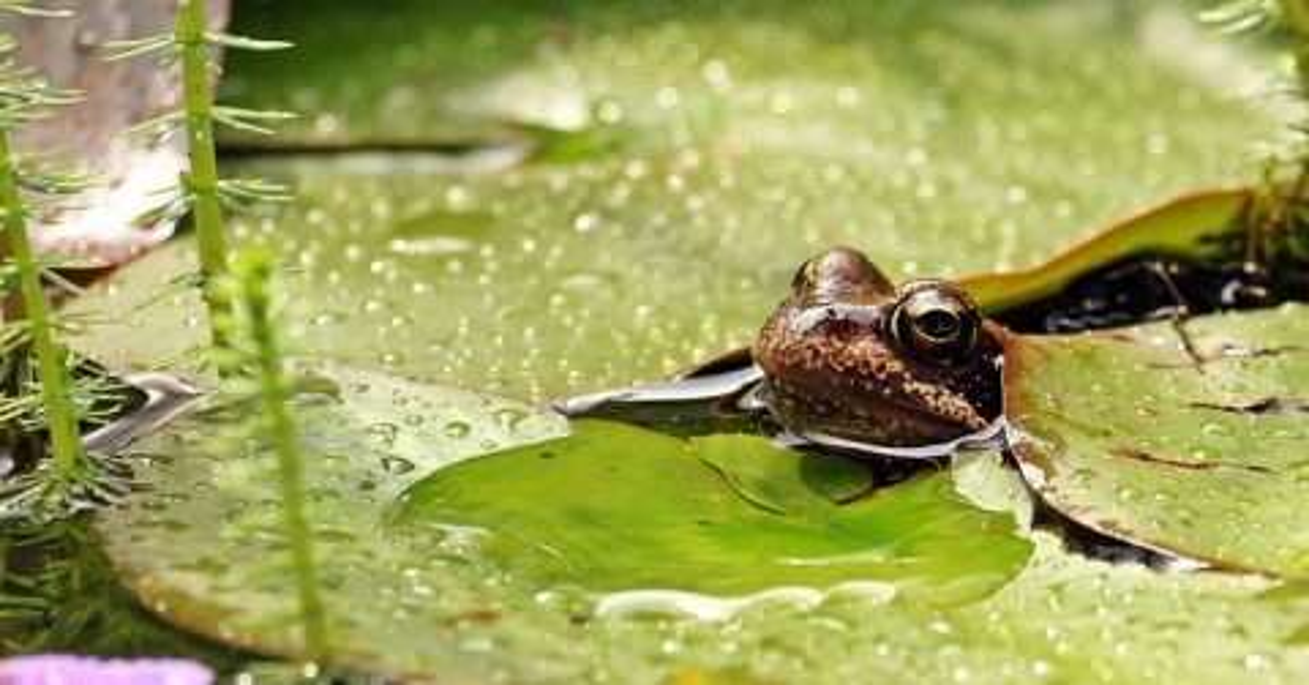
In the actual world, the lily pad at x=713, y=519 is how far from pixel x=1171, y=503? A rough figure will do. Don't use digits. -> four centimetres
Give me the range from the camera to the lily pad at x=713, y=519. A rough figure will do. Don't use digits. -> thirty-one centimetres
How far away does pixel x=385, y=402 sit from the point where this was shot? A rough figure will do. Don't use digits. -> thirty-three centimetres
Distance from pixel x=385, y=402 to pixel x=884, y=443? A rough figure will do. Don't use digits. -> five centimetres
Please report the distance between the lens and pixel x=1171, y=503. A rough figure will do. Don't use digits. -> thirty-one centimetres
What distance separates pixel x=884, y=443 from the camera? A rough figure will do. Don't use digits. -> thirty-three centimetres
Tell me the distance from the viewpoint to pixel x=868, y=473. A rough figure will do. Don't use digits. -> thirty-three centimetres
